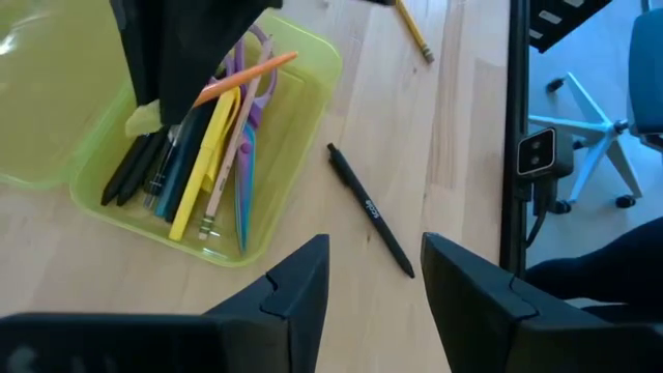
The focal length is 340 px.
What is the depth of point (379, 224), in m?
0.31
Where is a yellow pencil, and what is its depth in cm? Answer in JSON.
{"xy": [406, 16], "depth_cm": 38.9}
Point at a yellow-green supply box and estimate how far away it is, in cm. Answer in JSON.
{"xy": [67, 104], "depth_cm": 26.7}
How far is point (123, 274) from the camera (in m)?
0.24
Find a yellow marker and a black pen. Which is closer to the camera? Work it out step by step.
Yellow marker: pixel (229, 97), depth ≈ 27.3 cm
Black pen: pixel (337, 160), depth ≈ 31.2 cm
Comparison: 27.3 < 31.2
Answer: yellow marker
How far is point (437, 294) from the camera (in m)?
0.09
